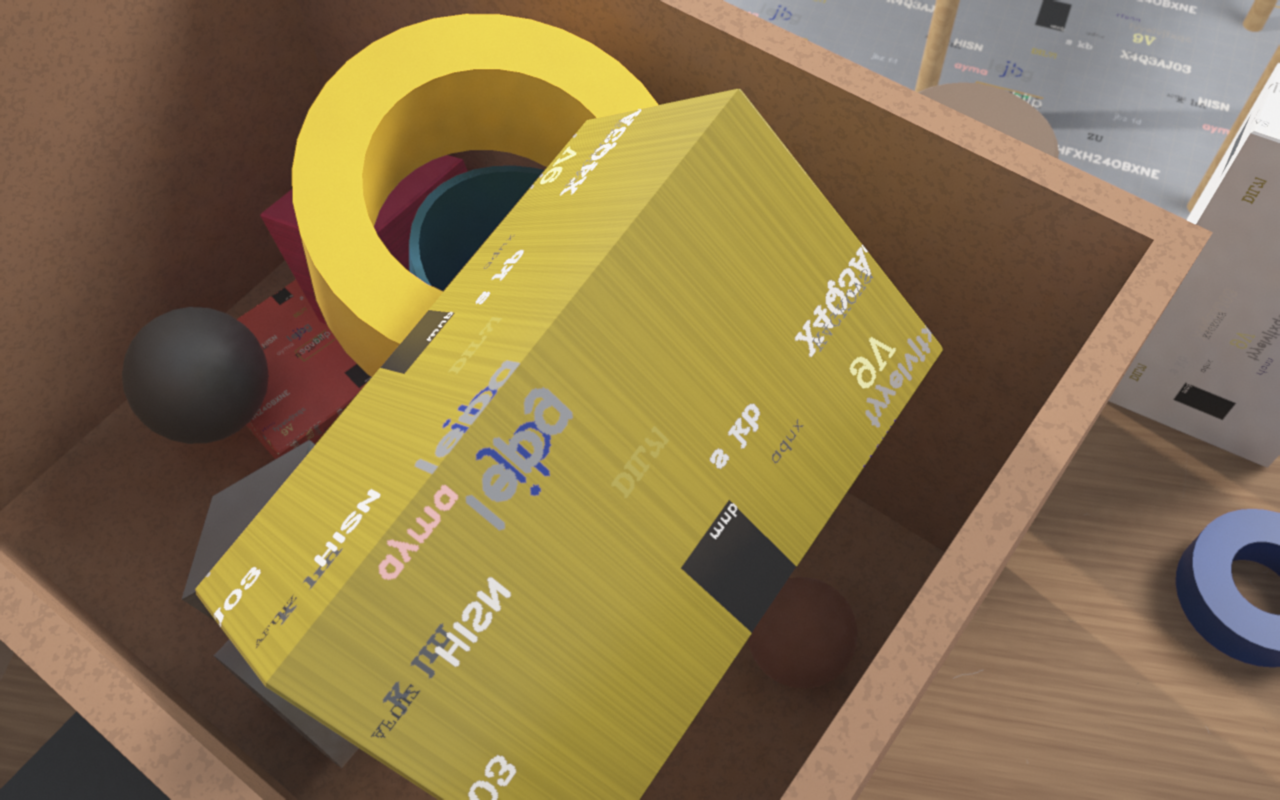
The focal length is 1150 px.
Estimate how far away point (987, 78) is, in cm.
162.5
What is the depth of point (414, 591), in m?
0.226
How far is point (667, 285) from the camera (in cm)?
24.9
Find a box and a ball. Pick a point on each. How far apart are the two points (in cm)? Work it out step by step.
Box: pixel (581, 467), depth ≈ 24.3 cm
Ball: pixel (195, 375), depth ≈ 44.9 cm
Gap across the image ≈ 16.4 cm
Depth gap = 44.9 - 24.3 = 20.6 cm
Straight-line distance = sqrt(gap across the image^2 + depth gap^2) = sqrt(16.4^2 + 20.6^2) = 26.3 cm
